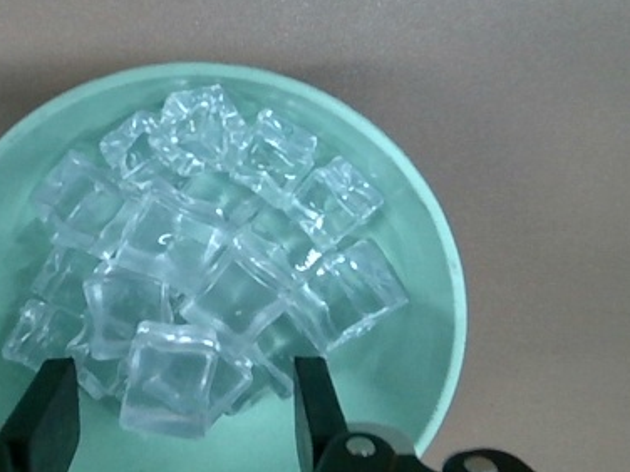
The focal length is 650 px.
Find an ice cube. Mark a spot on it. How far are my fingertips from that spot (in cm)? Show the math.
Where the fingertips would meet: pixel (183, 389), depth ≈ 16.4 cm
Ice cube: pixel (198, 134), depth ≈ 17.2 cm
Ahead = object depth − fingertip depth = 17.2 − 16.4 = 0.8 cm
Right of the fingertips ≈ 0.3 cm
Down from the fingertips ≈ -6.5 cm
Straight-line distance = √(ahead² + right² + down²) = √(0.8² + 0.3² + (-6.5)²) = 6.6 cm
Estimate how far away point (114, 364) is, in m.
0.188
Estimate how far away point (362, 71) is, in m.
0.202
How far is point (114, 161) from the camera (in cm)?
17.8
